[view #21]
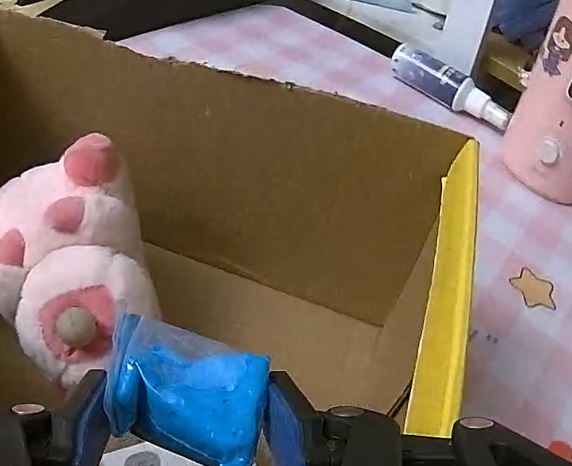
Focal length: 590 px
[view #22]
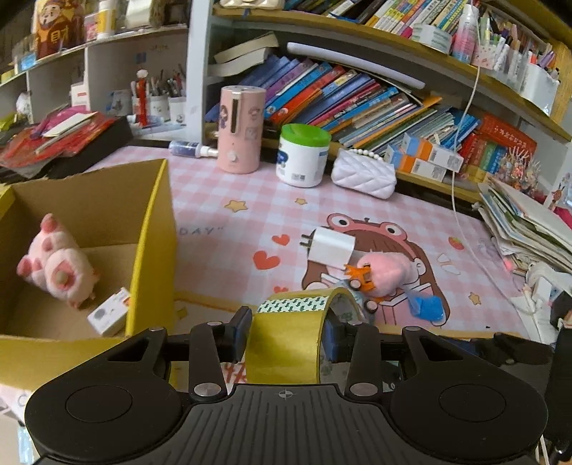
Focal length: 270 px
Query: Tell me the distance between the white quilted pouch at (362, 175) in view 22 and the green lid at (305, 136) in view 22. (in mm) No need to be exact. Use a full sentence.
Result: The white quilted pouch at (362, 175) in view 22 and the green lid at (305, 136) in view 22 sit about 132 mm from each other.
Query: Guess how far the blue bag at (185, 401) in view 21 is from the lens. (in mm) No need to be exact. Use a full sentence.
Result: From where the picture was taken, the blue bag at (185, 401) in view 21 is about 130 mm away.
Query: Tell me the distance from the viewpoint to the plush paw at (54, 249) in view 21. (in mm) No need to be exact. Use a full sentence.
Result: The estimated depth of the plush paw at (54, 249) in view 21 from the camera is 216 mm.
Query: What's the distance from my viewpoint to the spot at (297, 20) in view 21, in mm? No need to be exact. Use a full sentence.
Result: The spot at (297, 20) in view 21 has a depth from the camera of 597 mm.
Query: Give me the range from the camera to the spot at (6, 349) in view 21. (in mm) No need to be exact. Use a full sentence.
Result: From the lens, the spot at (6, 349) in view 21 is about 244 mm away.
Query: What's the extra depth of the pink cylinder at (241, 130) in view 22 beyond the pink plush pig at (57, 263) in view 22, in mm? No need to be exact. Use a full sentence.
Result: The pink cylinder at (241, 130) in view 22 is farther from the camera than the pink plush pig at (57, 263) in view 22 by 246 mm.
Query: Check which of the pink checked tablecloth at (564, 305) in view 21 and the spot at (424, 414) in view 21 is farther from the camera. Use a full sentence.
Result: Of the pink checked tablecloth at (564, 305) in view 21 and the spot at (424, 414) in view 21, the camera is farther from the pink checked tablecloth at (564, 305) in view 21.
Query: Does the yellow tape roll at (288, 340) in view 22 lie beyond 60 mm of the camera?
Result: Yep.
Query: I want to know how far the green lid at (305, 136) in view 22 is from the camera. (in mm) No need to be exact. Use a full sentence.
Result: The green lid at (305, 136) in view 22 lies at roughly 438 mm from the camera.
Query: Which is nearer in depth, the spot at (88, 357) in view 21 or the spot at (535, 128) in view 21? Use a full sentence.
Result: Measured from the camera, the closer of the spot at (88, 357) in view 21 and the spot at (535, 128) in view 21 is the spot at (88, 357) in view 21.
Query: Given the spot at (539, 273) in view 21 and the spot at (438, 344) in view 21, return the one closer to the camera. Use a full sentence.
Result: Comparing the spot at (539, 273) in view 21 and the spot at (438, 344) in view 21, the smaller distance from the camera belongs to the spot at (438, 344) in view 21.
